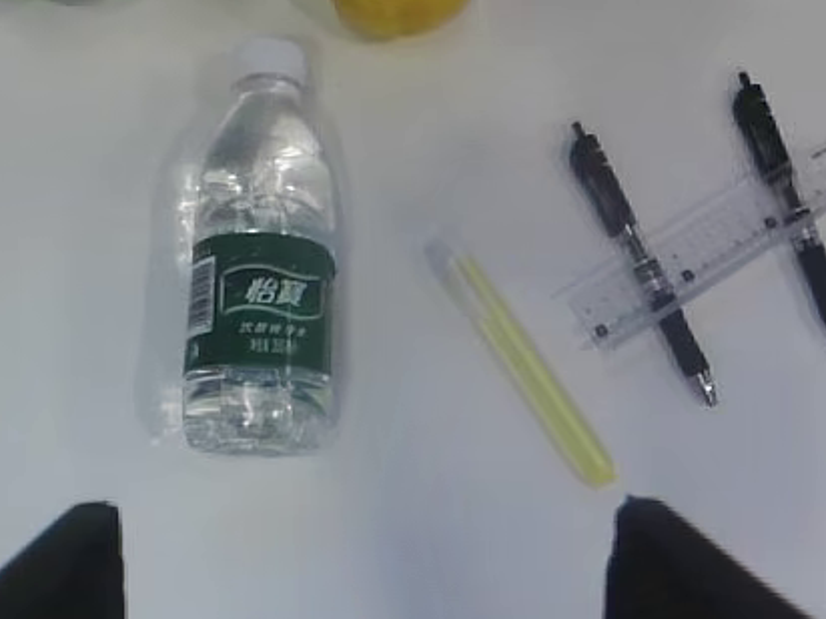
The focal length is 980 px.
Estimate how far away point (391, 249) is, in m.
0.457
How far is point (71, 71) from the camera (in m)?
0.464
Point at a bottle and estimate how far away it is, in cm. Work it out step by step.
Pixel: (263, 225)
Opposite edges: (193, 244), (338, 248)
Apparent span = sqrt((338 - 193)**2 + (248 - 244)**2) = 145 px
Actual span ~ 6.0 cm
Distance = focal length * actual span / apparent span = 980 * 6.0 / 145 = 40.6 cm
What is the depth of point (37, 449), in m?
0.420
